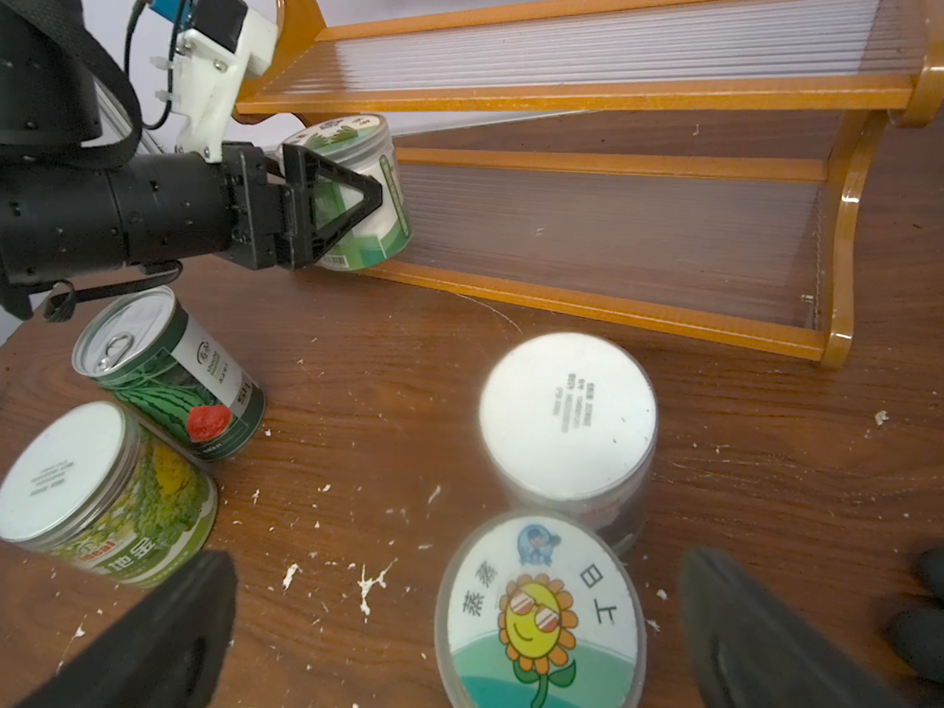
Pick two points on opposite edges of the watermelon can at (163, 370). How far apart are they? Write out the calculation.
Actual span ≈ 14.0 cm
Endpoints: (103, 310), (240, 447)
Apparent span = √((240 - 103)² + (447 - 310)²) = 194 px
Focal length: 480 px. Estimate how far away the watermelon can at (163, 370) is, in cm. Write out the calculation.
Depth = focal length · actual span / apparent span = 480 · 14.0 / 194 = 34.6 cm
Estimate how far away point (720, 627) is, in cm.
7.9
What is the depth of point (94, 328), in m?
0.342
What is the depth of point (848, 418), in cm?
29.1
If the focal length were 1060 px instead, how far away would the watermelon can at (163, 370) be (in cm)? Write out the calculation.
Depth = focal length · actual span / apparent span = 1060 · 14.0 / 194 = 76.5 cm
